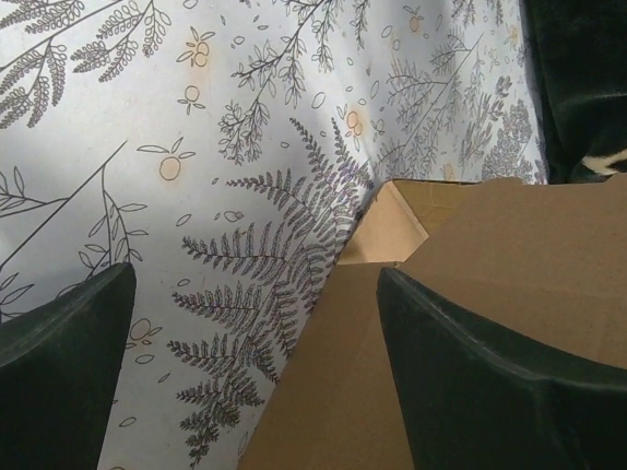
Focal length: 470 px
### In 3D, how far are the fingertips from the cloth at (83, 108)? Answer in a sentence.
I'd put it at 7.3 cm.

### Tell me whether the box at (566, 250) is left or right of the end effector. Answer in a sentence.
The answer is right.

